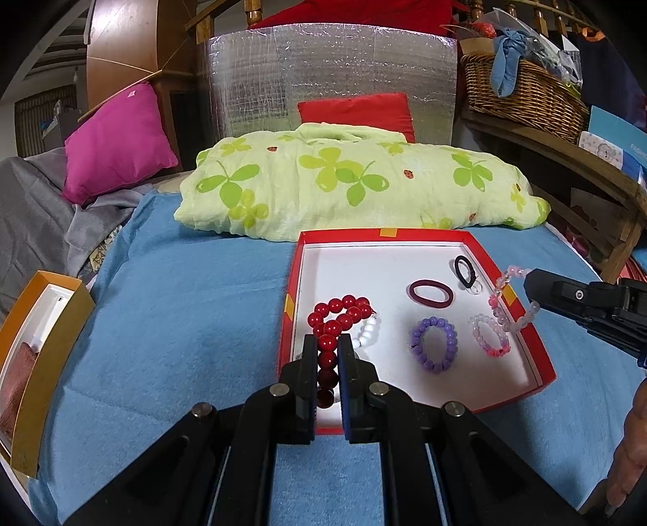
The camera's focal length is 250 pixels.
**Determine whether the point at (x=219, y=168) is positioned at a distance of less than 900 millimetres from the camera. Answer yes or no.**
yes

**Work out how far the point at (x=133, y=195) is from the camera's viewpoint.**
495 millimetres

**how far is it the point at (x=179, y=257) to the point at (x=189, y=164)**
605 millimetres

**Please tell me the depth of the point at (x=179, y=257) as seen from the camera.**
385 millimetres

**Next, the distance between the point at (x=201, y=112) and the point at (x=133, y=195).**
484 millimetres

**The point at (x=189, y=164) is how far from the camera?**
771 millimetres

**Say whether the point at (x=201, y=112) sits closer to the lens than the point at (x=215, y=308) does. Answer yes or no.**
no

**Tell me the distance from the viewpoint to the point at (x=475, y=308).**
257 millimetres

